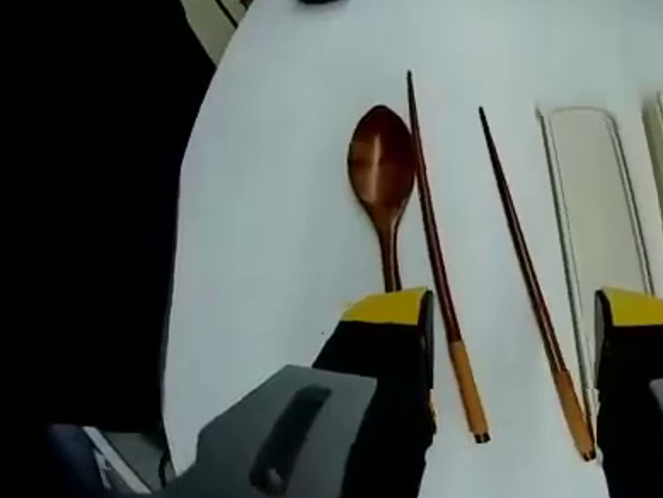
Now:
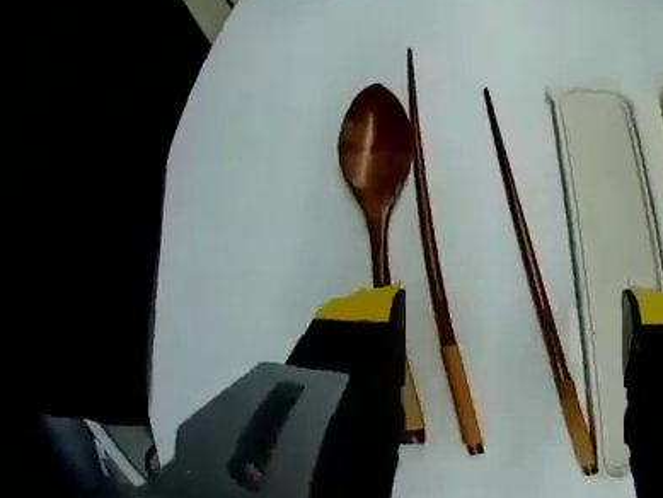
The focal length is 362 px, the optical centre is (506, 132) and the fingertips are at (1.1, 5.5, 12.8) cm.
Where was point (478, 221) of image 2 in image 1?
[477, 231]
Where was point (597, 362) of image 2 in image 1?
[589, 357]
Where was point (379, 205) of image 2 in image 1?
[387, 217]
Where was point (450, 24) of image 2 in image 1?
[445, 46]
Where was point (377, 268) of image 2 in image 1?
[388, 275]
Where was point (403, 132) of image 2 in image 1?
[407, 150]
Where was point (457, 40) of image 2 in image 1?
[452, 61]
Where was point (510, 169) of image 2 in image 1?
[506, 183]
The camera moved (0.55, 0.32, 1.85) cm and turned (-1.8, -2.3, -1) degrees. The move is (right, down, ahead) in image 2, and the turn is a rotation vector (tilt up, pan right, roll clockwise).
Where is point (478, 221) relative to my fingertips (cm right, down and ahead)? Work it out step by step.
Match in image 1: (477, 231)
Lens distortion: small
Without the rotation = (477, 231) rotated by (1.8, 2.3, 1) degrees = (490, 218)
Parallax in x = 490 − 478 = 12 px
Pixels from centre = 490 − 506 = -16 px
Depth = (focal length × move right − pixels from centre × move ahead) ÷ parallax = (362 × 0.55 − (-16) × 1.85) ÷ 12 = (199.1 − (-29.6)) ÷ 12 = 228.7 ÷ 12 = 19.1 cm
Right of the camera = (x − centre x) × depth ÷ focal length = (478 − 506) × 19.1 ÷ 362 = -1.5 cm
Down from the camera = (y − centre y) × depth ÷ focal length = (221 − 132) × 19.1 ÷ 362 = 4.7 cm
Offset = (right, down, depth) − fingertips = (-1.5, 4.7, 19.1) − (1.1, 5.5, 12.8) = (-2.6, -0.8, 6.3) cm
Between the fingers? no
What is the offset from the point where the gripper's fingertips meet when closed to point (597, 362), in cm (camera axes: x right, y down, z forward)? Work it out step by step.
Match in image 1: (589, 357)
Lens distortion: large, but it mostly cancels out here
Without the rotation = (589, 357) rotated by (1.8, 2.3, 1) degrees = (599, 345)
Parallax in y = 345 − 362 = -17 px
Pixels from centre = 345 − 132 = 213 px
Depth = (focal length × move down − pixels from centre × move ahead) ÷ parallax = (362 × 0.32 − 213 × 1.85) ÷ (-17) = (115.84 − 394.05) ÷ (-17) = -278.21 ÷ (-17) = 16.4 cm
Right of the camera ≈ 4.9 cm
Down from the camera ≈ 12.6 cm
Offset = (right, down, depth) − fingertips = (4.9, 12.6, 16.4) − (1.1, 5.5, 12.8) = (3.8, 7.1, 3.6) cm
Between the fingers? no
